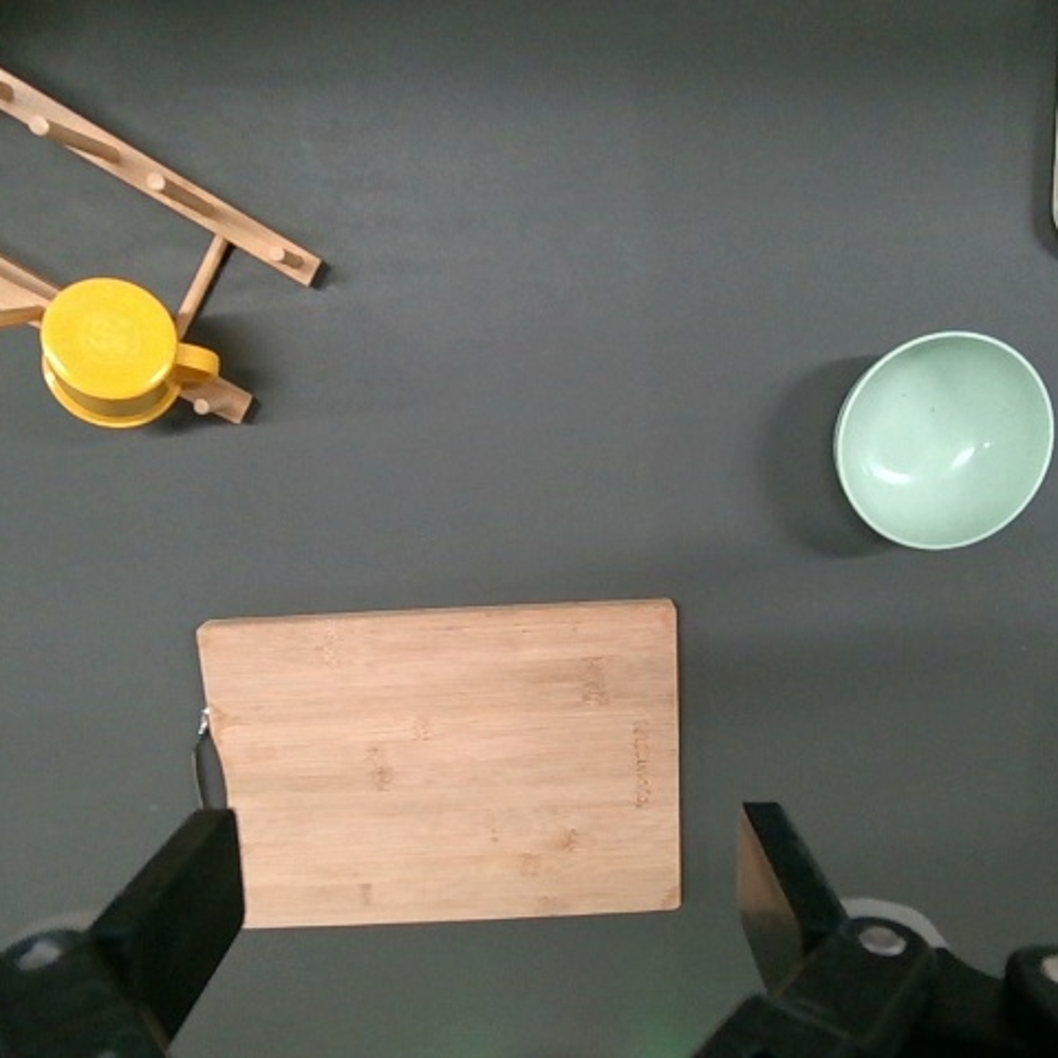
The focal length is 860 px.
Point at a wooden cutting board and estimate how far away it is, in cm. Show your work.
Pixel: (435, 765)
Endpoints: (224, 774), (678, 754)
Size in the image = √((678 − 224)² + (774 − 754)²) = 454 px
Actual size ≈ 32.6 cm
Depth = focal length × actual size ÷ size in the image = 860 × 32.6 ÷ 454 = 61.8 cm
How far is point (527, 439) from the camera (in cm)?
57.5
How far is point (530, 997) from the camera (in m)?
0.665
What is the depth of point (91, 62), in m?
0.524
